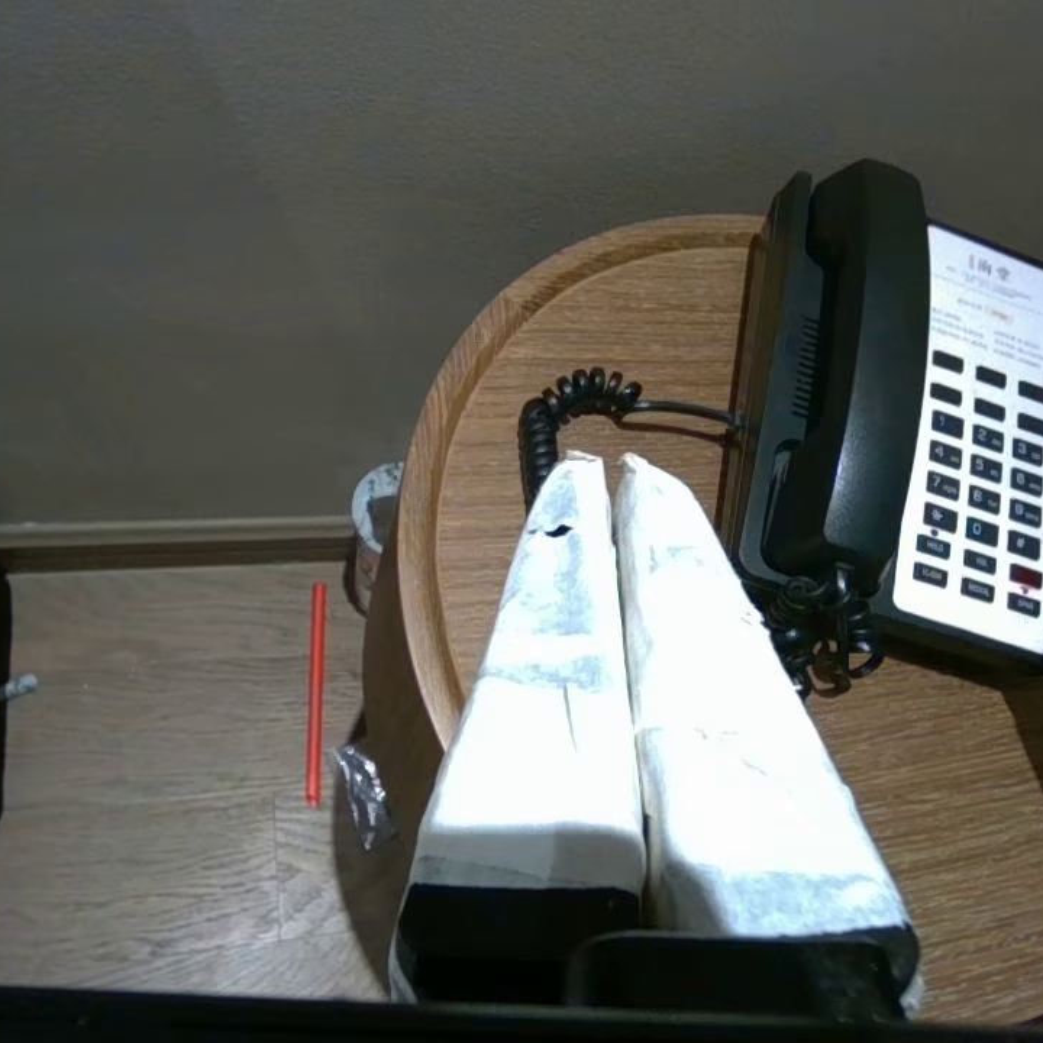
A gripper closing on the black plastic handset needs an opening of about 8.1 centimeters.
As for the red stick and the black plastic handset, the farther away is the red stick.
